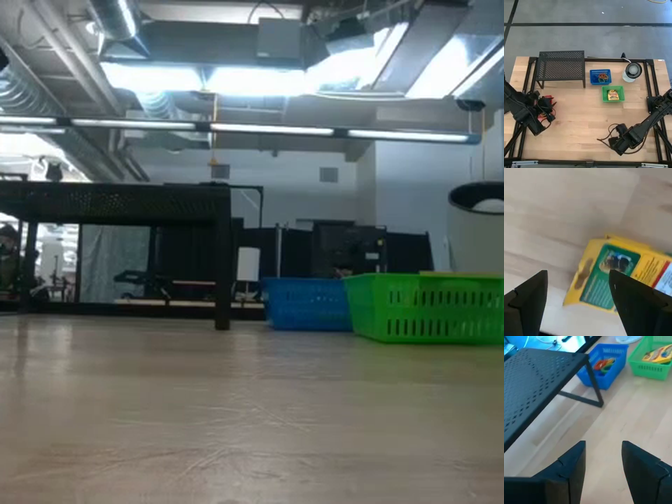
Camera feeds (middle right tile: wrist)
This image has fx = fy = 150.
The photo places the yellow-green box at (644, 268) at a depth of 127 millimeters.
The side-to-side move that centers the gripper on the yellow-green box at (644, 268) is 56 millimeters to the right.
